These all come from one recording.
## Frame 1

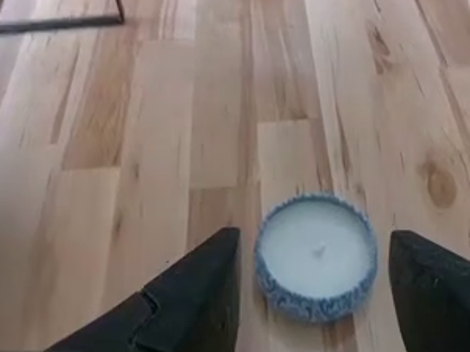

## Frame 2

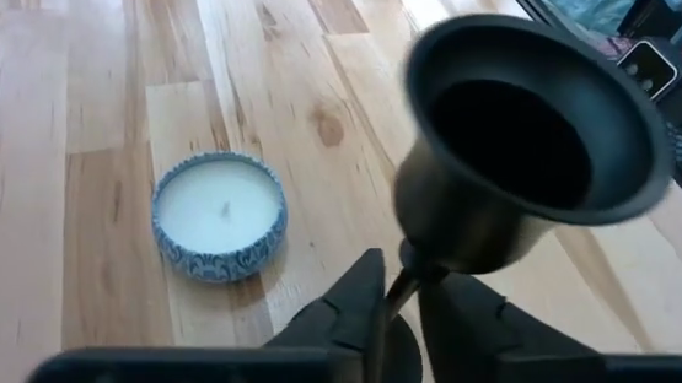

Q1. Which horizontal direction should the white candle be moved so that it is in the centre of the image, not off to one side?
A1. right

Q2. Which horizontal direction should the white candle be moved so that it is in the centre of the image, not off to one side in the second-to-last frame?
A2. left

